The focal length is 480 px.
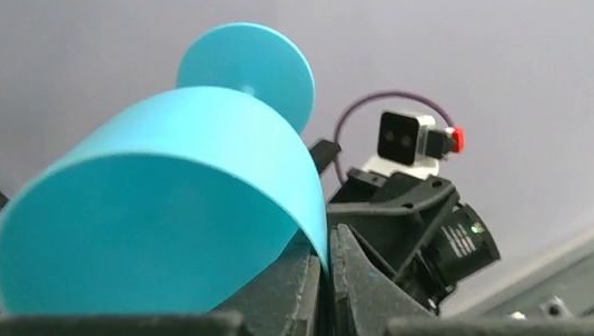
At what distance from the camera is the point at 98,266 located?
0.481 feet

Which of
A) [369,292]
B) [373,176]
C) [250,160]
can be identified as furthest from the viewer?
[373,176]

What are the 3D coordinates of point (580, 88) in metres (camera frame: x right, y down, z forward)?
(0.416, -0.117, 0.675)

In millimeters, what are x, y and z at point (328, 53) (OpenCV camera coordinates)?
(47, -167, 706)

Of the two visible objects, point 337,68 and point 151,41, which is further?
point 151,41

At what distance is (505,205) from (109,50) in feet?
2.204

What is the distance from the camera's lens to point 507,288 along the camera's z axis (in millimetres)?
779

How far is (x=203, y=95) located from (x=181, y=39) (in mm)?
648

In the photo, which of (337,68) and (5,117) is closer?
(337,68)

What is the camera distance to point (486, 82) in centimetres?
68.7

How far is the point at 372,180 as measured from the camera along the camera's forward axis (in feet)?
1.254

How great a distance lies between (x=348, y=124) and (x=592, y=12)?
1.230 feet

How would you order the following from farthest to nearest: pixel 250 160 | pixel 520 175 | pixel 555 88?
1. pixel 520 175
2. pixel 555 88
3. pixel 250 160

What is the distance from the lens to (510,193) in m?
0.741

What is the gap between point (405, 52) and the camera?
0.687m

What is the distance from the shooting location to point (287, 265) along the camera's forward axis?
10.6 centimetres

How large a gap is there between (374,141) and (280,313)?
2.208ft

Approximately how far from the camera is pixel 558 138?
703mm

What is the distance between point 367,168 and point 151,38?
1.617 feet

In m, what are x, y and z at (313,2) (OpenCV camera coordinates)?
(0.024, -0.235, 0.688)

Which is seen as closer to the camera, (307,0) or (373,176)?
(373,176)

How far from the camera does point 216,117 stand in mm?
128
